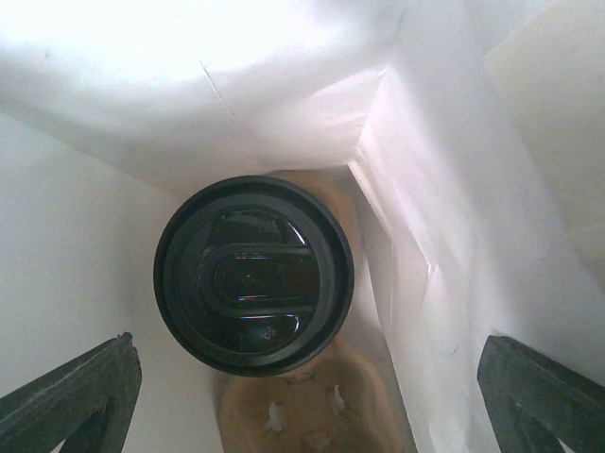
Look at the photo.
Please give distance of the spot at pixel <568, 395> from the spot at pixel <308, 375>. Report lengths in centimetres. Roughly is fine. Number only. 19
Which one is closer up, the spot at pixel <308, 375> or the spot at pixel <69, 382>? spot at pixel <69, 382>
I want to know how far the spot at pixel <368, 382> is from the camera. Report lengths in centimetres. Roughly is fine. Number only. 23
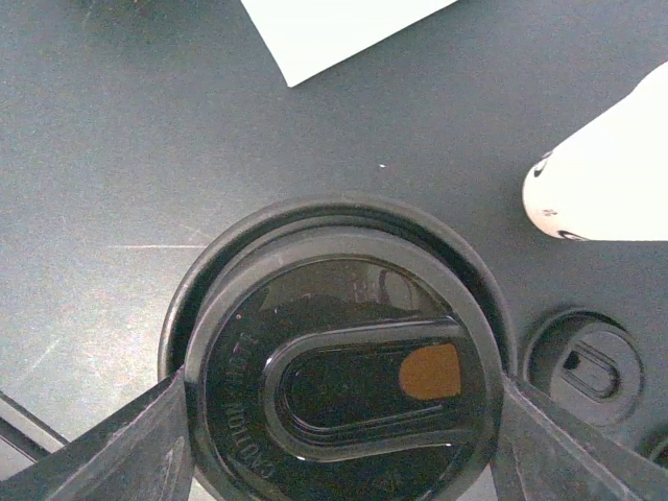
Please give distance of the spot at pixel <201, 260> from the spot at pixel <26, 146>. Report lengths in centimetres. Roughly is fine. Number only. 25
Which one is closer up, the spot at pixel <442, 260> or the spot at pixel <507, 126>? spot at pixel <442, 260>
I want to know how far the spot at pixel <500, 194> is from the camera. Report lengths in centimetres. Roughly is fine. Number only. 29
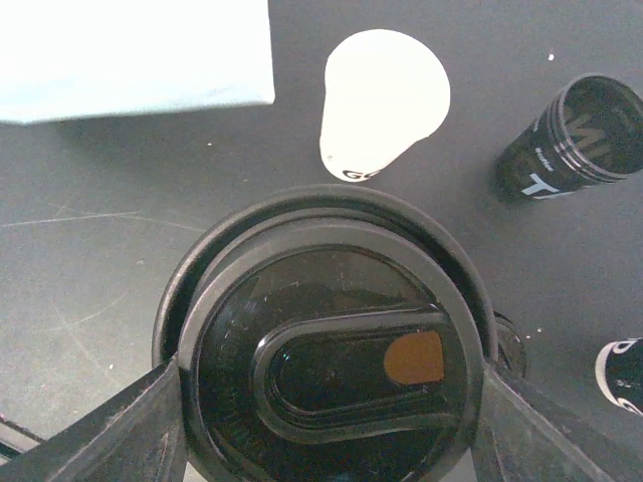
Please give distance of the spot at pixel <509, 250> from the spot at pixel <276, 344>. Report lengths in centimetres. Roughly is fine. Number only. 35
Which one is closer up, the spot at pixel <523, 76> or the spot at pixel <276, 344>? spot at pixel <276, 344>
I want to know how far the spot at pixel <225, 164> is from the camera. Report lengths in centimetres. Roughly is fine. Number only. 35
